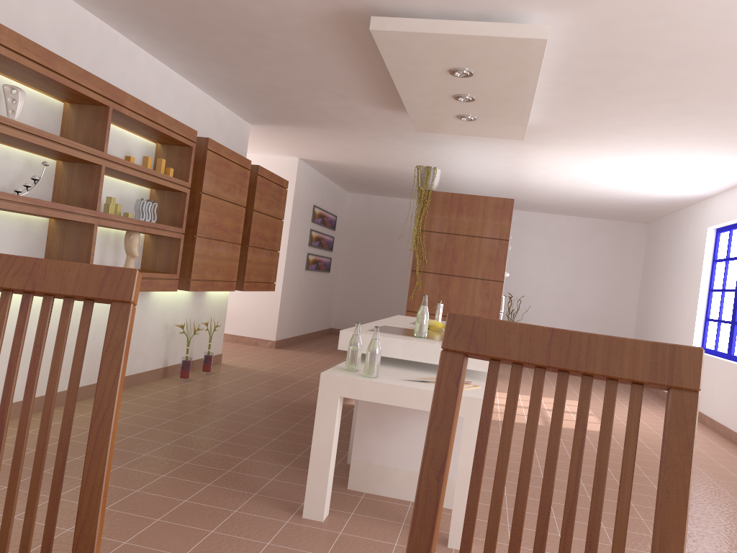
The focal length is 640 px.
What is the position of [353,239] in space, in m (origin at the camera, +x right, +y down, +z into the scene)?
(-0.27, -0.65, 11.21)

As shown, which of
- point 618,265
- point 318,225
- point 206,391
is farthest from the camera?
point 618,265

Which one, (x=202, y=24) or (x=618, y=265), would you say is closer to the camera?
(x=202, y=24)

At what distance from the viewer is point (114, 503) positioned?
2710 millimetres

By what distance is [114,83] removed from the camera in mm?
4295

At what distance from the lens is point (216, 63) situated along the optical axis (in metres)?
4.68

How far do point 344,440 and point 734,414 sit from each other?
3977 mm

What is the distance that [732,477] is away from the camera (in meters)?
4.55

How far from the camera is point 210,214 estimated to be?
5131 millimetres

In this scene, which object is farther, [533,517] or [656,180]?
[656,180]

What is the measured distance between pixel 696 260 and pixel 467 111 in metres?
4.52

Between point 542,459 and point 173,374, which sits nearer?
point 542,459

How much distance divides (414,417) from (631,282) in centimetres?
822

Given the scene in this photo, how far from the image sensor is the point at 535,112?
193 inches

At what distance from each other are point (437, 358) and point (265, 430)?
1.55m

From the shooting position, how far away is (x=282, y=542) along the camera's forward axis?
254cm

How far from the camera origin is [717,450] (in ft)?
17.8

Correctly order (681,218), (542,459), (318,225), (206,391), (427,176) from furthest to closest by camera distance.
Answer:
1. (318,225)
2. (681,218)
3. (427,176)
4. (206,391)
5. (542,459)

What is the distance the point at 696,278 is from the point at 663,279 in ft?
4.70

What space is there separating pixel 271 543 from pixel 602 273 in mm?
9031

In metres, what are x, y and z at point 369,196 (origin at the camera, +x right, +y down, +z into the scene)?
(0.02, -1.41, 11.18)

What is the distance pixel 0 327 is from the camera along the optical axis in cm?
99

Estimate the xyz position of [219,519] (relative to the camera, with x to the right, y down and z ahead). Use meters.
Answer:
(-0.63, 1.02, 2.69)
